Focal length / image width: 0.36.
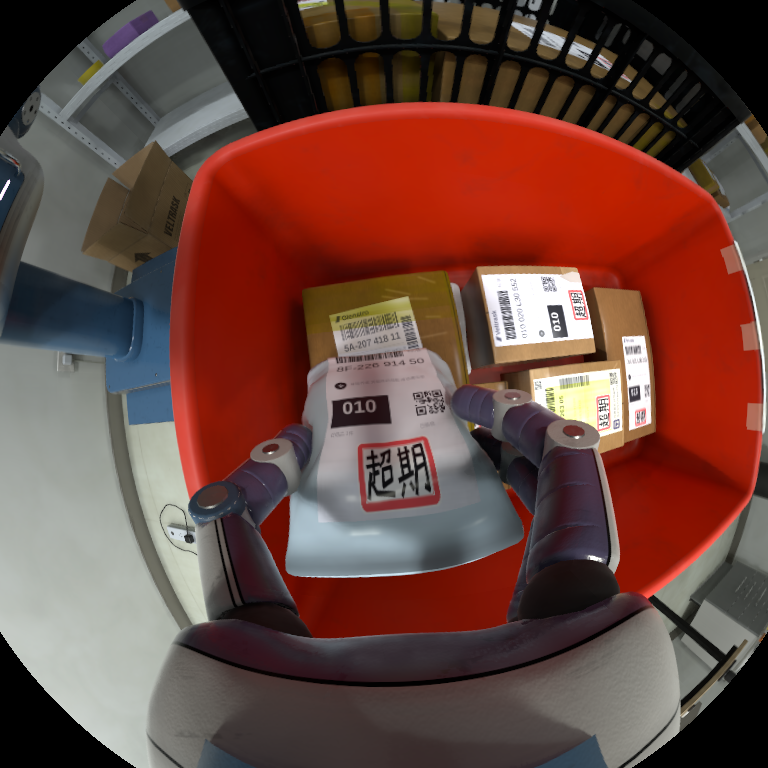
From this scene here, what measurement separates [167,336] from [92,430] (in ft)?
2.290

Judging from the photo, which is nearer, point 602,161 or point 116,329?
point 602,161

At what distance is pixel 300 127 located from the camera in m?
0.118

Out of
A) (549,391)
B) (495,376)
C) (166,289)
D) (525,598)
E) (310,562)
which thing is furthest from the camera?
(166,289)

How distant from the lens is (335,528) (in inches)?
3.75

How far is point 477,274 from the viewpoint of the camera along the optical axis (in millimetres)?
257

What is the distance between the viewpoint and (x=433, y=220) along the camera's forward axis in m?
0.238

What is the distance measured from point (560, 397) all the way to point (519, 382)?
50mm

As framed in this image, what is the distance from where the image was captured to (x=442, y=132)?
0.431 feet

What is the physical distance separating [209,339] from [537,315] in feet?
0.947

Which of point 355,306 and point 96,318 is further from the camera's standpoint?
point 96,318

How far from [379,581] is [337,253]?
338 mm

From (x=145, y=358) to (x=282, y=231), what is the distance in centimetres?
60.4

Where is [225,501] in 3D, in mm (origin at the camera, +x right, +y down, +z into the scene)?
(-49, 37, 70)

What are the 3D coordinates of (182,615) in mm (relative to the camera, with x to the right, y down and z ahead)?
(-1009, 1159, 755)

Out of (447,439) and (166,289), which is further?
(166,289)

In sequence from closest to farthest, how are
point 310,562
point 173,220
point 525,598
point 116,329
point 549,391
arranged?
1. point 525,598
2. point 310,562
3. point 549,391
4. point 116,329
5. point 173,220

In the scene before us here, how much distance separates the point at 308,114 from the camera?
0.144 m

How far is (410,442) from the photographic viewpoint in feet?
0.364

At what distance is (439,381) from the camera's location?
0.147 m

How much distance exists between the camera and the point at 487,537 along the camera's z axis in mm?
93

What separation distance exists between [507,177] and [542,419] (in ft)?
0.715

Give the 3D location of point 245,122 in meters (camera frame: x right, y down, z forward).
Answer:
(-0.708, -1.336, 0.819)
